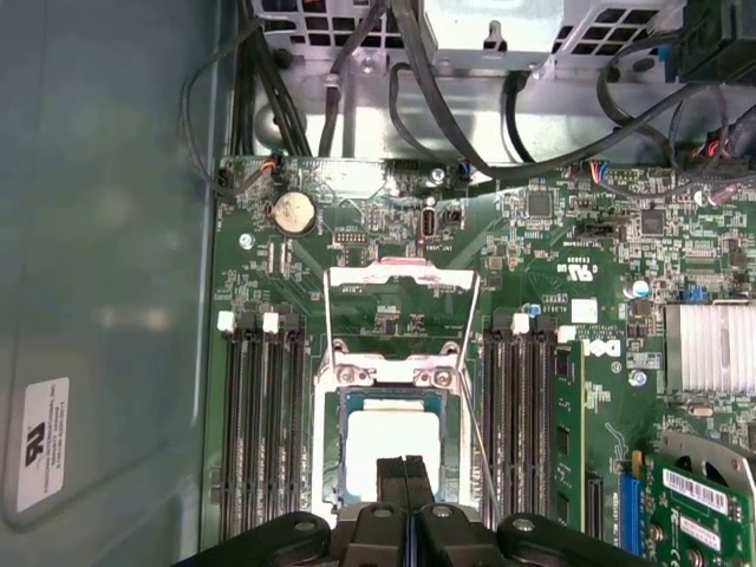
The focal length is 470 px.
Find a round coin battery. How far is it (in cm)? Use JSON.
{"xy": [293, 212], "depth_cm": 22.9}
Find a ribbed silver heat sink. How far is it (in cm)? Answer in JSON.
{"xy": [711, 347], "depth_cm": 22.3}
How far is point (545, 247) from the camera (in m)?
0.23
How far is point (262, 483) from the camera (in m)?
0.22
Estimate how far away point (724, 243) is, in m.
0.24
